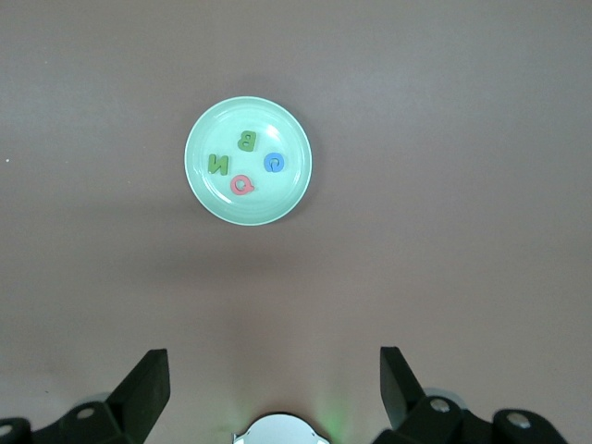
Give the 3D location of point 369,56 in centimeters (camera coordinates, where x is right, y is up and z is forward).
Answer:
(10.8, 25.3, 54.0)

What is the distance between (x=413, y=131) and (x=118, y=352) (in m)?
0.655

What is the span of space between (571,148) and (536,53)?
157mm

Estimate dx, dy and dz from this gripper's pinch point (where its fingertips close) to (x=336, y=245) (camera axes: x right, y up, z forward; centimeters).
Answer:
(7.5, 2.2, 44.2)

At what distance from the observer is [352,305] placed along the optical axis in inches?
24.76

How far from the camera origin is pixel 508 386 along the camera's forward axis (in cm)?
65.3

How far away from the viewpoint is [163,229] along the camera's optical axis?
0.611m

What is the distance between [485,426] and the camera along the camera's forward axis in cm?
10.1

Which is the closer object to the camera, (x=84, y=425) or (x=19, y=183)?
(x=84, y=425)

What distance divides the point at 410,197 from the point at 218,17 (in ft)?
1.337

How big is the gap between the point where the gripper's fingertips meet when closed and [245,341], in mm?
519

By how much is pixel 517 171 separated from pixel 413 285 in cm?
24.9

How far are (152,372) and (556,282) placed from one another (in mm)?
688

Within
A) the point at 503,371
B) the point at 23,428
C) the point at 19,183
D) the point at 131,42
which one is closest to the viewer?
the point at 23,428

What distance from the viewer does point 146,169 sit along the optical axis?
0.589 m

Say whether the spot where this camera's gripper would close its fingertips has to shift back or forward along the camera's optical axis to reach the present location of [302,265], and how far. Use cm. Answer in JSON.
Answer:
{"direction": "forward", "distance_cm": 45.2}

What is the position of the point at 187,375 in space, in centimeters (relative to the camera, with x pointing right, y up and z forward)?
(-20.9, -28.6, 67.2)

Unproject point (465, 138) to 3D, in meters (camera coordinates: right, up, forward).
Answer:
(0.264, 0.134, 0.561)

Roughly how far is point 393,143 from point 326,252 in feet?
0.686

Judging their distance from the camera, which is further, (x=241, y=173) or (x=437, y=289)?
(x=437, y=289)

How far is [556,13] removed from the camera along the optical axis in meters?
0.517

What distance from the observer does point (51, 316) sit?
2.154 feet

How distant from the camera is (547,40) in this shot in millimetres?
525

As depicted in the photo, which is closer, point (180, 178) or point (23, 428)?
point (23, 428)

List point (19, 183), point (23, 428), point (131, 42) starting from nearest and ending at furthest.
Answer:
point (23, 428)
point (131, 42)
point (19, 183)

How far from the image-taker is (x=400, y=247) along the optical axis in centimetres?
60.3

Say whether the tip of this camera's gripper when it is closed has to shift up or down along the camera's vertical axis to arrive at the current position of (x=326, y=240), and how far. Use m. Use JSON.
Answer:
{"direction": "up", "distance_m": 0.030}
